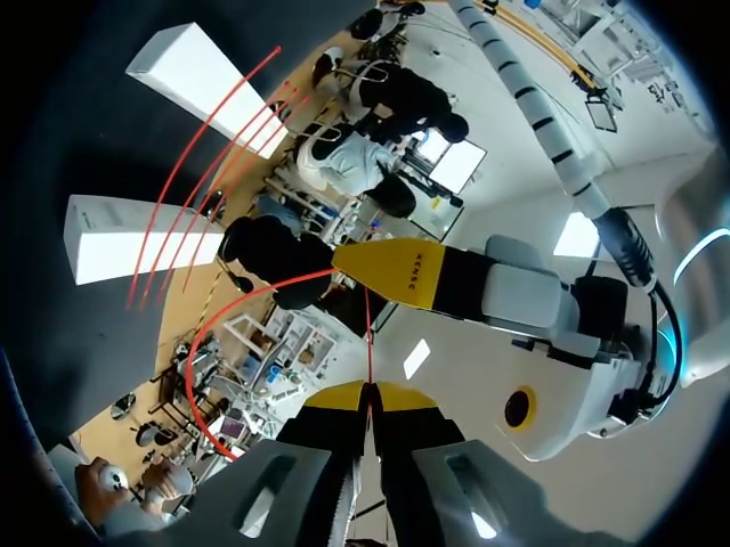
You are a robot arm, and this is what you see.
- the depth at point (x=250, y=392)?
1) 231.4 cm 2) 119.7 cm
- 1) 231.4 cm
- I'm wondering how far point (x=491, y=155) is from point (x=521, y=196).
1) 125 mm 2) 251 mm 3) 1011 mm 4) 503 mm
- 3) 1011 mm
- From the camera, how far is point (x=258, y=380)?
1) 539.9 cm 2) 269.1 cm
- 2) 269.1 cm
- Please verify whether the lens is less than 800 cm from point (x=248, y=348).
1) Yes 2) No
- 1) Yes
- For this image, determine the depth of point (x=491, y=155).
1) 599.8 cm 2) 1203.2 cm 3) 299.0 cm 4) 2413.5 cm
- 3) 299.0 cm
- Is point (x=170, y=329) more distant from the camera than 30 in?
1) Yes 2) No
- 1) Yes
